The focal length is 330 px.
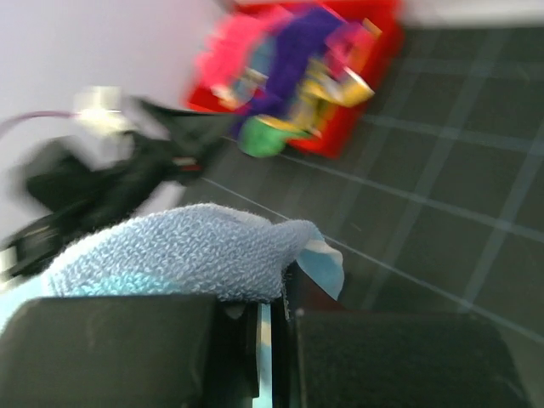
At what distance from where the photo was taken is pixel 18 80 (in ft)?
1.937

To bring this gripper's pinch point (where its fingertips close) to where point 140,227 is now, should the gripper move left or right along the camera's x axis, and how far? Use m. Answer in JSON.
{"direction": "left", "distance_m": 0.028}

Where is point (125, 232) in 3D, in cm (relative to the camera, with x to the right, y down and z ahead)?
(-3.3, 0.7, 7.5)

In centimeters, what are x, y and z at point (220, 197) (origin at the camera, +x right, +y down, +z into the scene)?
(-11.2, -1.3, 71.1)

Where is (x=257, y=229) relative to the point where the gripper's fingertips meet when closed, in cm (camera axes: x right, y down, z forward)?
(-0.2, -1.1, -6.1)

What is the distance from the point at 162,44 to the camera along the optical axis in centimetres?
74.6

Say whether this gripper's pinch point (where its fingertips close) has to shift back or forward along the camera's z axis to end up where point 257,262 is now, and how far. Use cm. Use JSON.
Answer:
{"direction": "back", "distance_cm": 6.9}

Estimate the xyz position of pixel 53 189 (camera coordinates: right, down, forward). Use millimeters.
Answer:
(-217, -14, 325)

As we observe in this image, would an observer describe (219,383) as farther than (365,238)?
No

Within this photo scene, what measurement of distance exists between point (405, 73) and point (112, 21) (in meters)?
0.575

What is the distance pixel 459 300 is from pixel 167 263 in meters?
0.432

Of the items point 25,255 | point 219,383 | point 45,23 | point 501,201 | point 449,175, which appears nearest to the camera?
point 219,383

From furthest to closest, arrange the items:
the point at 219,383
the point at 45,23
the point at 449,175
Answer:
1. the point at 45,23
2. the point at 449,175
3. the point at 219,383

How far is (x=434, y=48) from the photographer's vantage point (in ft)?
1.738

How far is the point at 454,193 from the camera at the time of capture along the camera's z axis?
1.467ft

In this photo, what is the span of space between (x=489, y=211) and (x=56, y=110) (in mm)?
757

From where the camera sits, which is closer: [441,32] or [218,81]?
[441,32]

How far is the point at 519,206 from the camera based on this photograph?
0.400 m

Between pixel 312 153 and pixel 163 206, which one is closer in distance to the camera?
pixel 312 153

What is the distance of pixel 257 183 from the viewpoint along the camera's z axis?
0.662 m

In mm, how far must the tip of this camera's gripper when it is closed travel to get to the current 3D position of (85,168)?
278

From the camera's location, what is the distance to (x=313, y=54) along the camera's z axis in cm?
53.2

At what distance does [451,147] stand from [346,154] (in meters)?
0.161

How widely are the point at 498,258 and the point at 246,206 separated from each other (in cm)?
42.2

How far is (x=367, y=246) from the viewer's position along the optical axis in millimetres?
494

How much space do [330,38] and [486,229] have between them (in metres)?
0.358

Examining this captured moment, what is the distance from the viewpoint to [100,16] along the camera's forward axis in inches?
25.44
